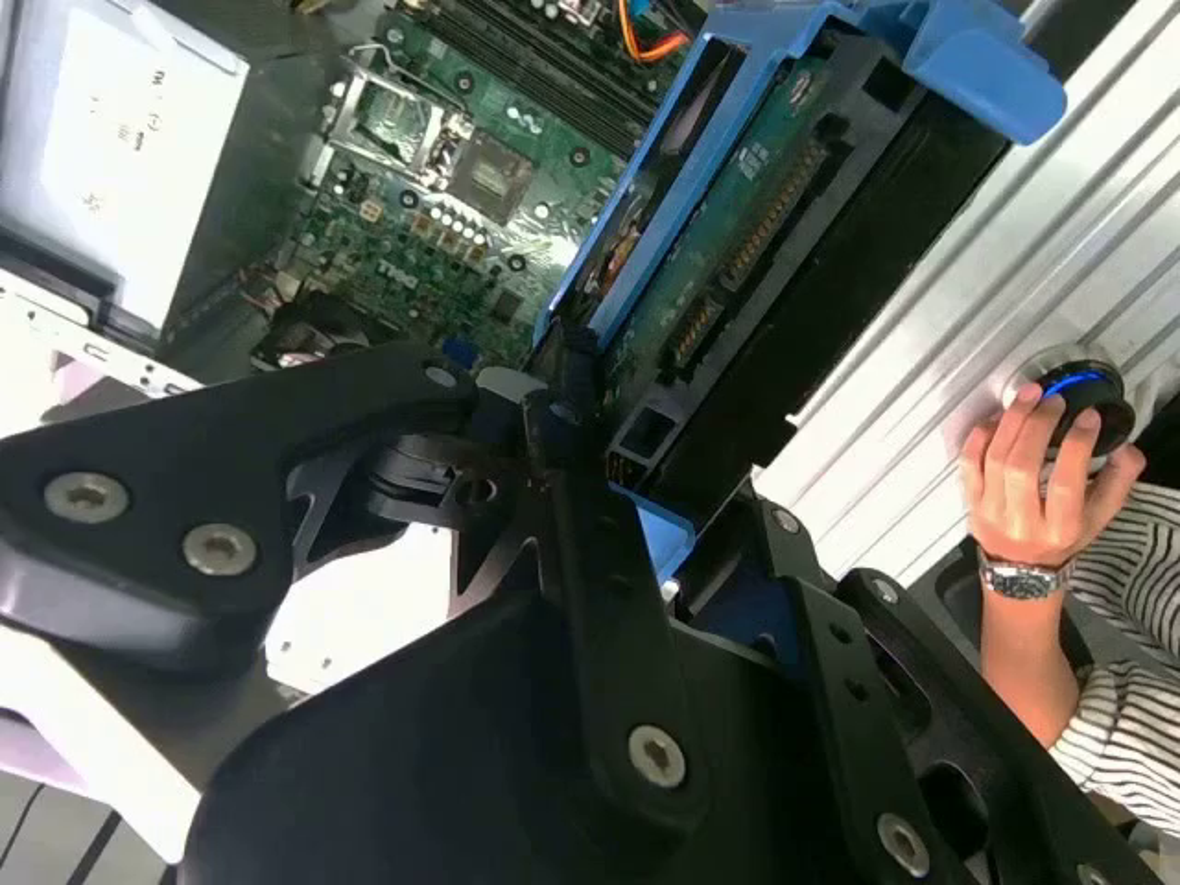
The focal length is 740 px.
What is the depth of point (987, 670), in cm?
67.2
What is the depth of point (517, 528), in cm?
10.0
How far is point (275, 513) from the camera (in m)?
0.073
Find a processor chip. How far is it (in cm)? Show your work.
Position in the image: (493, 176)
Endpoints: (460, 158), (522, 196)
Apparent size = √((522 − 460)² + (196 − 158)²) = 73 px
Real size ≈ 4.1 cm
Distance from the camera = focal length × real size / apparent size = 740 × 4.1 / 73 = 41.6 cm
